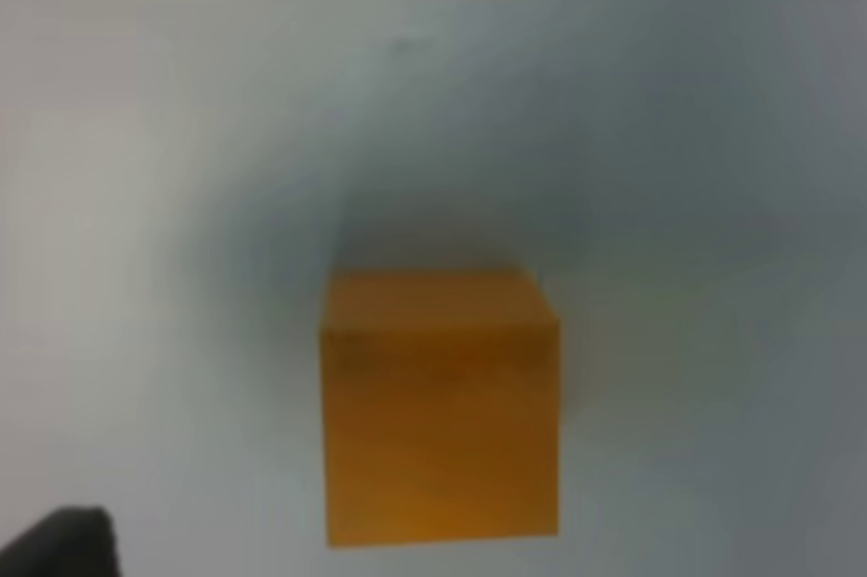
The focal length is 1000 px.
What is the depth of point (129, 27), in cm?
18.6
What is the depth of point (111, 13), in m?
0.19
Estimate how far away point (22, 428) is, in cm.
19.8
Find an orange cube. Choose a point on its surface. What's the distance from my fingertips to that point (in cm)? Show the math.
Where the fingertips would meet: at (476, 543), depth: about 12.0 cm
Orange cube: at (440, 362), depth: about 16.4 cm
Forward = object depth - fingertip depth = 16.4 - 12.0 = 4.4 cm
Right of the fingertips: about -0.5 cm
Down from the fingertips: about -1.9 cm
Distance = sqrt(forward^2 + right^2 + down^2) = sqrt(4.4^2 + (-0.5)^2 + (-1.9)^2) = 4.8 cm
